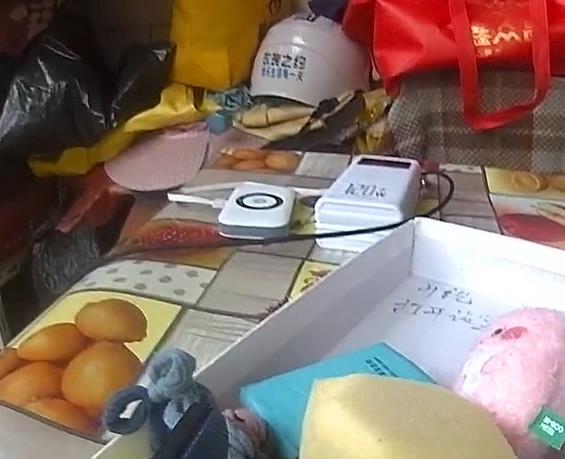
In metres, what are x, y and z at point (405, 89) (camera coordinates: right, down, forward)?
(0.172, -0.208, 0.724)

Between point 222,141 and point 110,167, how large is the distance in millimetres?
258

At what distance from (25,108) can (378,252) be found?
31.13 inches

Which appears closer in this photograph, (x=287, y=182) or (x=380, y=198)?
(x=380, y=198)

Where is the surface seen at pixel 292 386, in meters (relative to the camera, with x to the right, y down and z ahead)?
(0.003, 0.063, 0.202)

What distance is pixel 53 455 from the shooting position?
202 millimetres

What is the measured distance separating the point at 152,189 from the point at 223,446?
0.75 m

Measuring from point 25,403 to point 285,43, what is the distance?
0.74m

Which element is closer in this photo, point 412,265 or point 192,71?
point 412,265

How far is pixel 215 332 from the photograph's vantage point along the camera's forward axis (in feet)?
0.97

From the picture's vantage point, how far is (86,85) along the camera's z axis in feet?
2.84

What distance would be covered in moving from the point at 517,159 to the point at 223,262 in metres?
0.52

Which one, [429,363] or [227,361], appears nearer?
[227,361]

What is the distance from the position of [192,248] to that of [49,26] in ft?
2.64

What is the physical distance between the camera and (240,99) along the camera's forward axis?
879 mm

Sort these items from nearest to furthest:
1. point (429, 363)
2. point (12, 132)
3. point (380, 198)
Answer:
point (429, 363) < point (380, 198) < point (12, 132)

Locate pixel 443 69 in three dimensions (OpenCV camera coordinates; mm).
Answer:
(216, -229, 678)

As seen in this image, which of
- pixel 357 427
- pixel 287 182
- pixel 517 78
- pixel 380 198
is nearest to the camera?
pixel 357 427

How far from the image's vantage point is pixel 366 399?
13.6 centimetres

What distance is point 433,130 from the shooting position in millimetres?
730

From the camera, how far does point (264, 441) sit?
167mm

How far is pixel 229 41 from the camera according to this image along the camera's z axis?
84.9 cm

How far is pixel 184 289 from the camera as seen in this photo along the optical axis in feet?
1.11
